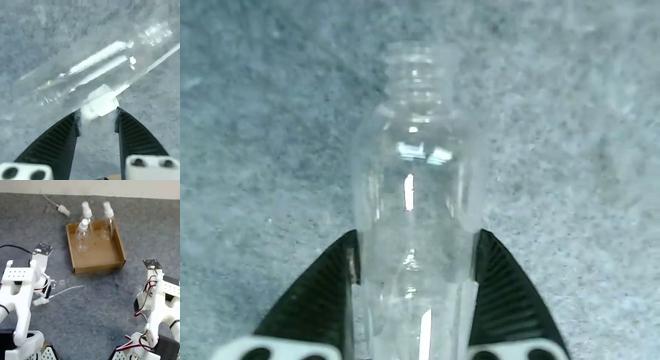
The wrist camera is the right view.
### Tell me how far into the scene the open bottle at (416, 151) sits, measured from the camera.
The depth is 4.5 in.

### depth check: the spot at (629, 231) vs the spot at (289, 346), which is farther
The spot at (629, 231) is the farther one.

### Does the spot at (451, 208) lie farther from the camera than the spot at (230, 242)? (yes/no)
No.

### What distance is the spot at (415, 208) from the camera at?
Roughly 4.8 in.

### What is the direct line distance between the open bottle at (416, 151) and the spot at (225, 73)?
approx 2.8 in

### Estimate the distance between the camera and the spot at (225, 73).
Close to 4.6 in.

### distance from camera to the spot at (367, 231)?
Maybe 5.1 in.

